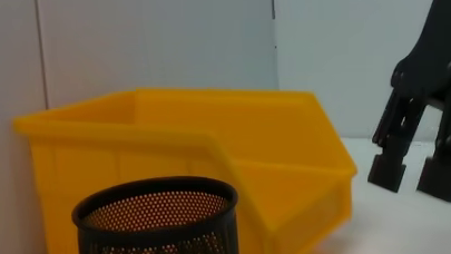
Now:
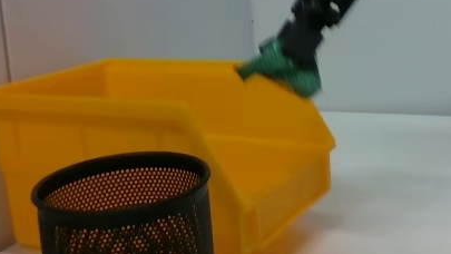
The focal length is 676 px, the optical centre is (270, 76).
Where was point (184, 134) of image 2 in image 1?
[212, 159]
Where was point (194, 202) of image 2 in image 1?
[223, 224]
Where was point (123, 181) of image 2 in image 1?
[155, 203]
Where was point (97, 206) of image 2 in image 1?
[131, 227]
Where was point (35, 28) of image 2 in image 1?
[71, 58]
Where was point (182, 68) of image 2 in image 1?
[209, 96]
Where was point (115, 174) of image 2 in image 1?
[148, 197]
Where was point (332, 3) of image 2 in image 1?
moved
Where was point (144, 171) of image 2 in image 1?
[175, 194]
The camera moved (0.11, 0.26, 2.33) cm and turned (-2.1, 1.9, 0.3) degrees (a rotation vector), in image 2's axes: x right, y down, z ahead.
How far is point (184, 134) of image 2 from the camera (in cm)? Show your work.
Same point in image 1: (212, 159)
Lens distortion: small
With the camera's turn undone = (212, 159) rotated by (2.1, -1.9, -0.3) degrees = (190, 135)
Parallax in x = 190 - 184 = 6 px, too small to triangulate
Depth ≈ 40.0 cm
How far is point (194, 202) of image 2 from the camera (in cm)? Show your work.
Same point in image 1: (223, 224)
Lens distortion: small
With the camera's turn undone = (223, 224) rotated by (2.1, -1.9, -0.3) degrees = (202, 199)
Parallax in x = 202 - 194 = 8 px, too small to triangulate
Depth ≈ 30.3 cm
